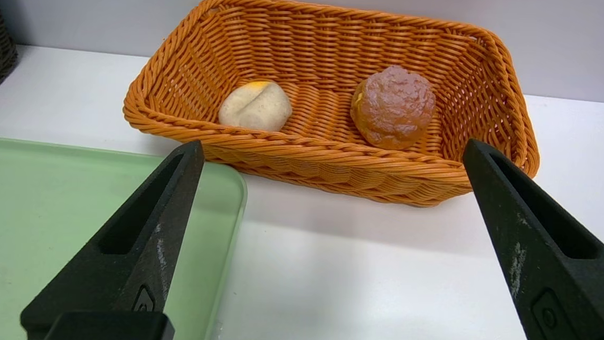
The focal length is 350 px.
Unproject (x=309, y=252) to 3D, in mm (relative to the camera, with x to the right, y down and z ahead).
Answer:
(6, 67, 281)

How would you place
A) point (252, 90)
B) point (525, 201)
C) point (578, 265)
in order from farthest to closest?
point (252, 90) > point (525, 201) > point (578, 265)

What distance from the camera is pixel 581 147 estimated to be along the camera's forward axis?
0.368 meters

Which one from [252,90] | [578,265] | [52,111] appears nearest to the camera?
[578,265]

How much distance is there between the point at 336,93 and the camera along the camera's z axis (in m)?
0.379

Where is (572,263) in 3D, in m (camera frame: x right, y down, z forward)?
(0.059, 0.020, 0.074)

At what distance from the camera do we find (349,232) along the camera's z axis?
295mm

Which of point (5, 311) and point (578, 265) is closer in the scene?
point (578, 265)

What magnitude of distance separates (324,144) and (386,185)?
7.3 centimetres

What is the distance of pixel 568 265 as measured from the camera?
7.4 centimetres

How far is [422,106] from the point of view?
0.293 m

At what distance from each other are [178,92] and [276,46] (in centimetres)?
12.4

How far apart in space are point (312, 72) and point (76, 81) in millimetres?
282

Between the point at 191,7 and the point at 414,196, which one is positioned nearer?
the point at 414,196

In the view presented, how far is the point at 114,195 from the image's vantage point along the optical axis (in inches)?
12.09

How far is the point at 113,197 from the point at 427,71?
32.5 centimetres

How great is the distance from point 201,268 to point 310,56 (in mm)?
238

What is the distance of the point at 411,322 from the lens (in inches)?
9.75

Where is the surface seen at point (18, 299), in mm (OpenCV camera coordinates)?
(-202, 92, 245)

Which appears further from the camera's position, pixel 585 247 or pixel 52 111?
pixel 52 111

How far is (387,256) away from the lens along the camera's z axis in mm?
281

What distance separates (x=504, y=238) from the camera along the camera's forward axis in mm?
98

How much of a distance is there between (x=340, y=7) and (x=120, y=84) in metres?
0.267
